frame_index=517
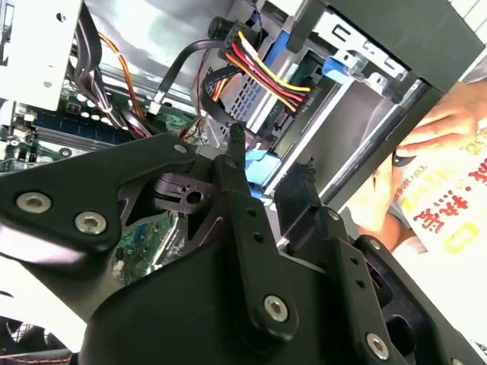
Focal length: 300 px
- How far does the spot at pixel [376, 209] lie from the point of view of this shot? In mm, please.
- Seen from the camera, the spot at pixel [376, 209] lies at a depth of 523 mm.
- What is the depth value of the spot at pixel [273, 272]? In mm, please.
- The spot at pixel [273, 272] is at a depth of 72 mm.
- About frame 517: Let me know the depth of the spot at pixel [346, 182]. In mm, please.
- The spot at pixel [346, 182] has a depth from the camera of 240 mm.
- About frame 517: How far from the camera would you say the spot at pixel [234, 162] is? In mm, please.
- From the lens, the spot at pixel [234, 162] is about 119 mm away.
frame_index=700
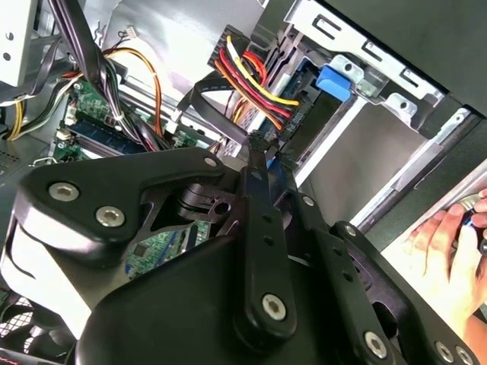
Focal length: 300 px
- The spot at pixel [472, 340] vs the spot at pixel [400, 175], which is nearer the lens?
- For the spot at pixel [472, 340] versus the spot at pixel [400, 175], closer to the camera is the spot at pixel [400, 175].
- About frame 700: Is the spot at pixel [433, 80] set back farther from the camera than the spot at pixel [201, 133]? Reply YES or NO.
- NO
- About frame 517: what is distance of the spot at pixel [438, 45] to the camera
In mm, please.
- The spot at pixel [438, 45] appears at a camera distance of 180 mm.
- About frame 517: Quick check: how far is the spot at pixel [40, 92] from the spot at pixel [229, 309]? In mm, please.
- The vector from the spot at pixel [40, 92] to the spot at pixel [229, 309] has a length of 133 mm.
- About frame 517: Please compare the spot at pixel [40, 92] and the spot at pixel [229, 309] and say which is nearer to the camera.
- Comparing the spot at pixel [40, 92] and the spot at pixel [229, 309], the smaller distance from the camera belongs to the spot at pixel [229, 309].
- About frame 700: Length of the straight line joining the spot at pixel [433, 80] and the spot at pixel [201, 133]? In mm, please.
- Going straight from the spot at pixel [433, 80] to the spot at pixel [201, 133] covers 228 mm.
